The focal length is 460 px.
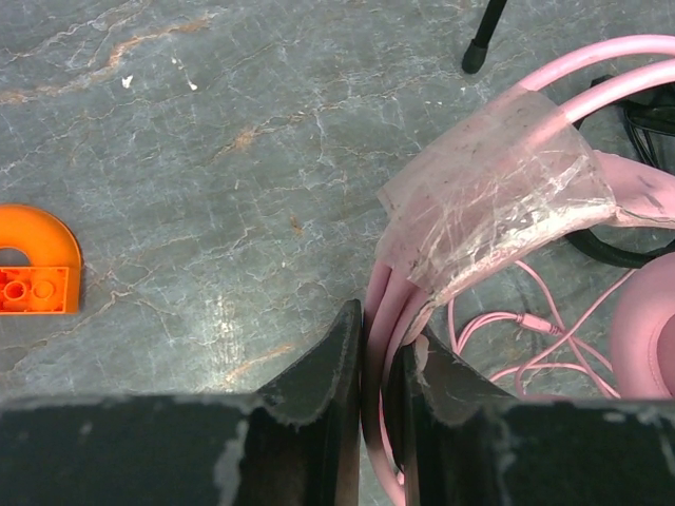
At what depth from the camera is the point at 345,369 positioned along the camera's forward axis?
0.298 feet

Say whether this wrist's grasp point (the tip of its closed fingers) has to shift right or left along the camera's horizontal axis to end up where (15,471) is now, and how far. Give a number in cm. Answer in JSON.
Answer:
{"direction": "left", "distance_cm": 3.7}

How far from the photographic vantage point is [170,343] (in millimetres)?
355

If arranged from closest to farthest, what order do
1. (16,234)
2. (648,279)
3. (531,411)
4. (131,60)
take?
(531,411) < (648,279) < (16,234) < (131,60)

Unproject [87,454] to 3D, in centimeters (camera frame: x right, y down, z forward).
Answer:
(-1.7, 1.4, 3.4)

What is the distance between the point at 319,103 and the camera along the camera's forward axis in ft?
1.25

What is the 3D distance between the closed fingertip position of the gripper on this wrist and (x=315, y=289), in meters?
0.22

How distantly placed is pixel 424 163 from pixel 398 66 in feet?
1.02

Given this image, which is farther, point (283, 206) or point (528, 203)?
point (283, 206)

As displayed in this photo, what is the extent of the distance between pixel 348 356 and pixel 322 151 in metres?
0.30

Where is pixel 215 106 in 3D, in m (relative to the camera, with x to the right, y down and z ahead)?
(-0.095, -0.115, 0.372)

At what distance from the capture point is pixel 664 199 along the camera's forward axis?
4.24 inches

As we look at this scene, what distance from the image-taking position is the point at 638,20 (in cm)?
41.6

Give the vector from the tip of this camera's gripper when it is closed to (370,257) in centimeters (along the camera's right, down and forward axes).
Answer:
(1.3, -1.5, 22.4)

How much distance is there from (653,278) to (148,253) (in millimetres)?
328

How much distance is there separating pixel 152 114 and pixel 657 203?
1.167 ft

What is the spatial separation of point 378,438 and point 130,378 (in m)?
0.29

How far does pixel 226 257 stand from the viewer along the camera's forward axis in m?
0.36

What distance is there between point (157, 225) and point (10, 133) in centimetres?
12.2

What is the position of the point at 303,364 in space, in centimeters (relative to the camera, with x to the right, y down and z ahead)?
(-0.7, 2.3, 9.5)

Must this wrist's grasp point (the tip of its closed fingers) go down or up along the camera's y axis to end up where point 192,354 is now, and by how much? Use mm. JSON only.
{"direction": "down", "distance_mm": 57}

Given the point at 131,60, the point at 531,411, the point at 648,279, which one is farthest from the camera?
the point at 131,60

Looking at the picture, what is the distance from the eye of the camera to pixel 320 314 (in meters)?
0.37

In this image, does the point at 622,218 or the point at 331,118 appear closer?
the point at 622,218

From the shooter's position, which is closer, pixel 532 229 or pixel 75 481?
pixel 75 481

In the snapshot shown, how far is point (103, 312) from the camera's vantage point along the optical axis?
353 mm

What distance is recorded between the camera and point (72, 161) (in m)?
0.36
